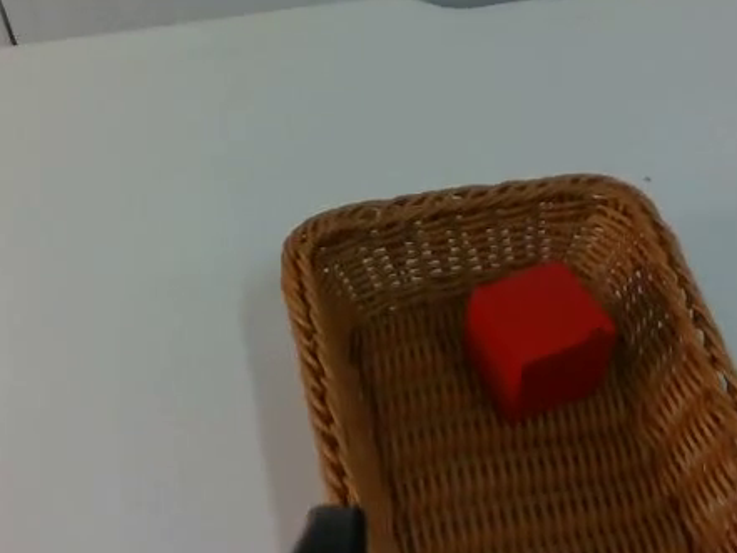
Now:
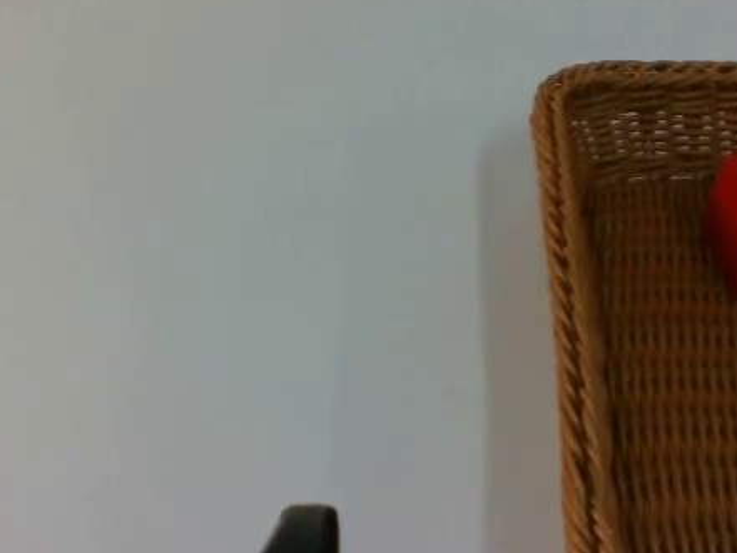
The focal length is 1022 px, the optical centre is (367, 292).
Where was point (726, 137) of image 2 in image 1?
[473, 254]
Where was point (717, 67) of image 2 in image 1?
[453, 193]
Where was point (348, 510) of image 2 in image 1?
out of view
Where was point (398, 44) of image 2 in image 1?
[143, 191]
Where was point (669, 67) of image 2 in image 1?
[408, 201]
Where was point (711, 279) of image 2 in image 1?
[481, 406]
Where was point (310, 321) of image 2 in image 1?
[89, 532]
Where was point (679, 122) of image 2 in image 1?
[427, 249]
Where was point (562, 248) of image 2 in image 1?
[327, 424]
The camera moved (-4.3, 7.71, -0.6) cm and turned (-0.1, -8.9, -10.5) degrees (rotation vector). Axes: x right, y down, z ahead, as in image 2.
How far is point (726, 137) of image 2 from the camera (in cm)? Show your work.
Match in image 1: (473, 254)
Lens distortion: small
Corrected for the turn = (473, 254) rotated by (0.1, 8.9, 10.5) degrees = (642, 286)
Disparity in y = 286 − 137 = 149 px
Pixels from centre = 286 − 292 = -6 px
Depth = (focal length × move down − pixels from centre × move ahead) / disparity = (1022 × 7.71 − (-6) × (-0.6)) / 149 = (7879.62 − 3.6) / 149 = 7876.02 / 149 = 52.9 cm
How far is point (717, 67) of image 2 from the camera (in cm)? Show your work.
Match in image 1: (453, 193)
Lens distortion: small
Corrected for the turn = (453, 193) rotated by (0.1, 8.9, 10.5) degrees = (633, 221)
Disparity in y = 221 − 67 = 154 px
Pixels from centre = 221 − 292 = -71 px
Depth = (focal length × move down − pixels from centre × move ahead) / disparity = (1022 × 7.71 − (-71) × (-0.6)) / 154 = (7879.62 − 42.6) / 154 = 7837.02 / 154 = 50.9 cm
